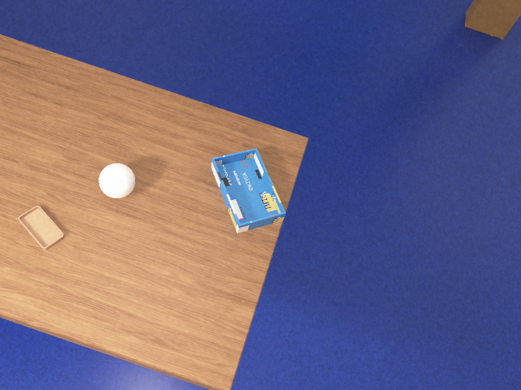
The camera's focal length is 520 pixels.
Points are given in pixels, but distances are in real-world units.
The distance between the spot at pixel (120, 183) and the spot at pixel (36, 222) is 17.0 centimeters.
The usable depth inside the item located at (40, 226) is 0.8 centimeters.
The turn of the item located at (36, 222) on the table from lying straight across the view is 45 degrees.
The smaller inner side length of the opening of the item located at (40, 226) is 3.9 centimeters.
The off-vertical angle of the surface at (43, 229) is 90 degrees.
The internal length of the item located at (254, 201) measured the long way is 15.4 centimeters.
